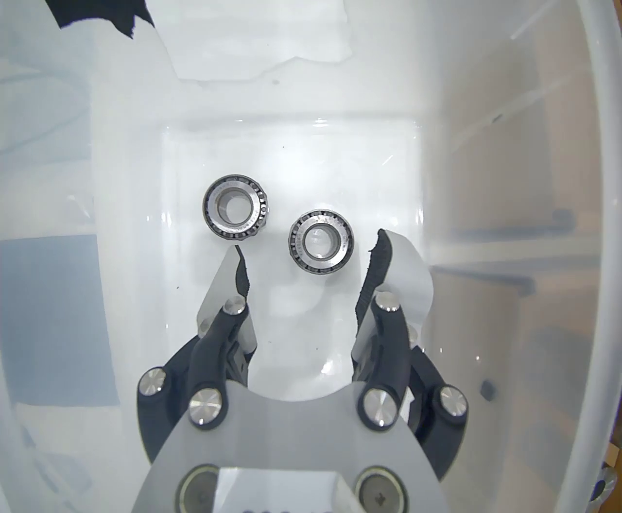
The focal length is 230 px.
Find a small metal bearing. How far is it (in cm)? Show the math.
Pixel: (238, 225)
Edge pixels: (203, 207), (268, 207)
Size in pixels = 268 - 203 = 65 px
Actual size ≈ 3.7 cm
Depth = focal length × actual size / size in pixels = 230 × 3.7 / 65 = 13.1 cm
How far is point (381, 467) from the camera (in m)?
0.047
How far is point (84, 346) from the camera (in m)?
0.151
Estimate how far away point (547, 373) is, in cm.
7.5
